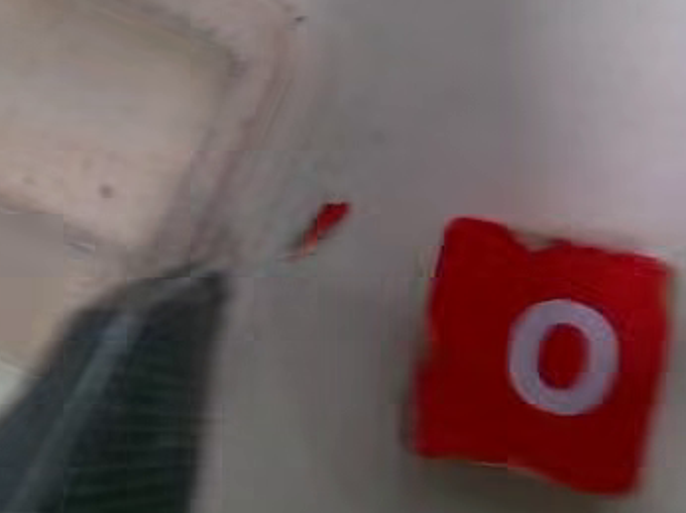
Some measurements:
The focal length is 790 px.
Does the red block at x=544, y=369 measure wider than 40mm across? (yes/no)
=> No
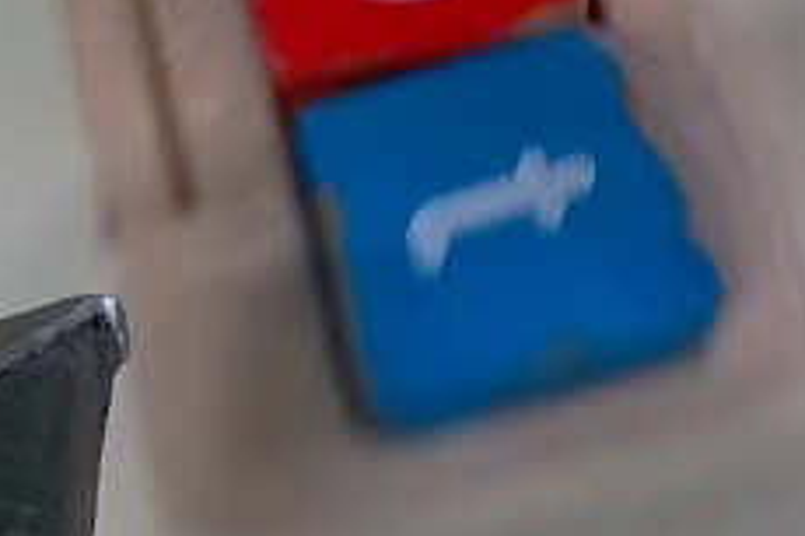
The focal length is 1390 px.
Does the blue block at x=509, y=236 measure wider than 20mm across? (yes/no)
=> Yes
